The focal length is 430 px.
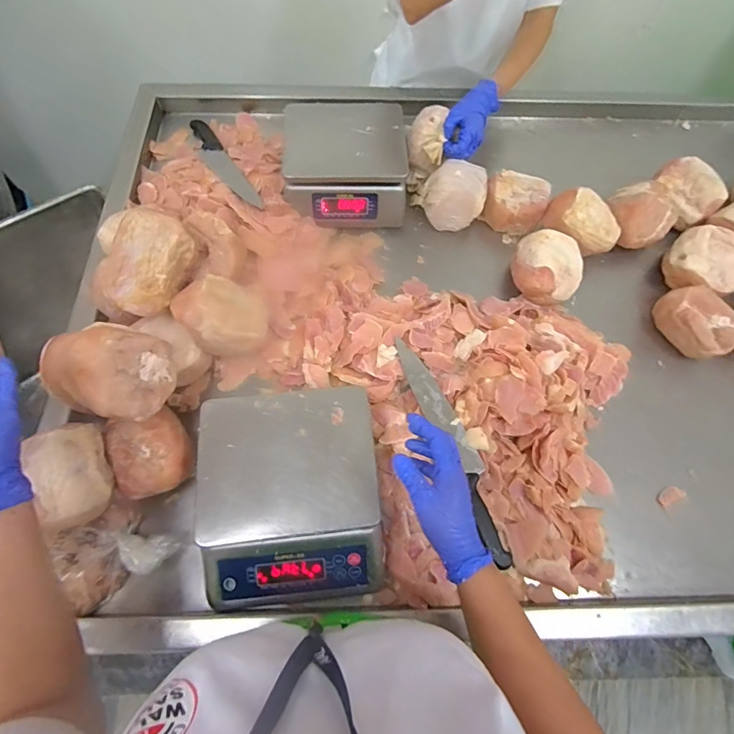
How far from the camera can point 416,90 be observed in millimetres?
940

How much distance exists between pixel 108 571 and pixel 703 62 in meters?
1.99

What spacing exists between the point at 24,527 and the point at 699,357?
0.97 metres

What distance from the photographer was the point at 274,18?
1787mm

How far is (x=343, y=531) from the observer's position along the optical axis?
0.52 meters

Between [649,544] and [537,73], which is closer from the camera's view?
[649,544]

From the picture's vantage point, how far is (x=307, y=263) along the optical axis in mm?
769

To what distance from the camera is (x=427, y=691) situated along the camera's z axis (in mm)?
279

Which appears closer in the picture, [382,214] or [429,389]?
[429,389]

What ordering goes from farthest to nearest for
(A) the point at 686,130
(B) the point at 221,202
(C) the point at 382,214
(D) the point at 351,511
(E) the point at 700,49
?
1. (E) the point at 700,49
2. (A) the point at 686,130
3. (C) the point at 382,214
4. (B) the point at 221,202
5. (D) the point at 351,511

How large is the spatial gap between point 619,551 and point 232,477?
57.6 cm

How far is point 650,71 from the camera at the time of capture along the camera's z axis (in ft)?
4.48

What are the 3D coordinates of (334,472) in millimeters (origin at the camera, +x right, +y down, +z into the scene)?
(-42, 136, 548)

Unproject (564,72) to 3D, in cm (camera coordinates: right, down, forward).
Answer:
(64.9, -96.7, 139.9)

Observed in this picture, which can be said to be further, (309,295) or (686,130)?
(686,130)

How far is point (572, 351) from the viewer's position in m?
0.71

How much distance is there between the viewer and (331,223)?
0.82 meters

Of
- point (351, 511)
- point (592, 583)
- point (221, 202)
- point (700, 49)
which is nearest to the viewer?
point (351, 511)

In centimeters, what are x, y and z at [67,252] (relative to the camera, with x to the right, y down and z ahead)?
(-82.3, -31.4, 117.1)

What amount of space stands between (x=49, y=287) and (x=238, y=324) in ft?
2.98

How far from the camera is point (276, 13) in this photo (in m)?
1.79

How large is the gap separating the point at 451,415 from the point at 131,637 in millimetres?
514

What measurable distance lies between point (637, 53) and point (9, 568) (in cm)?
191.1
